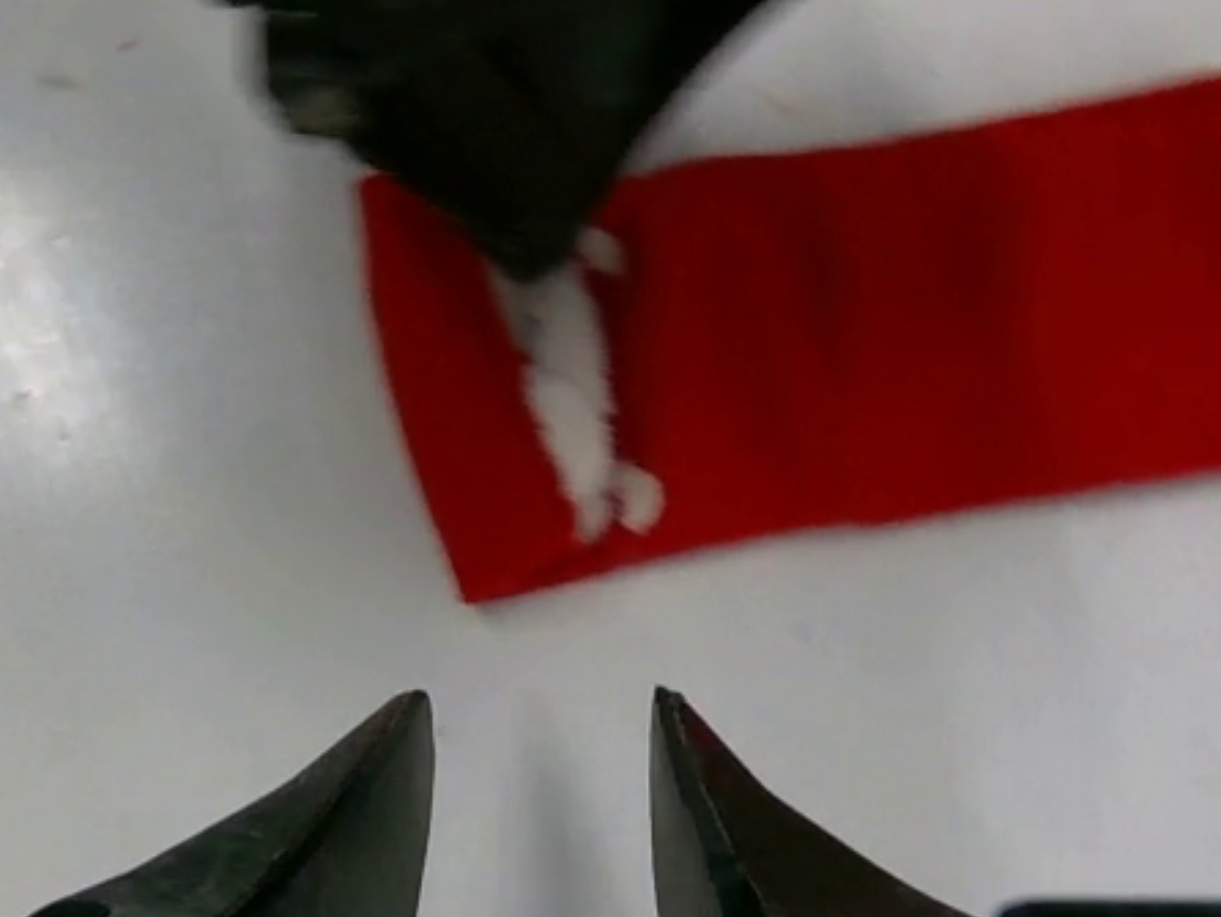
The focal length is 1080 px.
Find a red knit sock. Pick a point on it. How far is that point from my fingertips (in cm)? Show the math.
Where the fingertips would meet: pixel (536, 722), depth ≈ 14.9 cm
Red knit sock: pixel (1096, 294), depth ≈ 23.3 cm
Ahead = object depth - fingertip depth = 23.3 - 14.9 = 8.4 cm
Right of the fingertips ≈ 11.9 cm
Down from the fingertips ≈ -8.3 cm
Straight-line distance = √(ahead² + right² + down²) = √(8.4² + 11.9² + (-8.3)²) = 16.8 cm
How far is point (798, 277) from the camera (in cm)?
22.9
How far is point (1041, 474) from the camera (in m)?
0.235
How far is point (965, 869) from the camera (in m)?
0.241
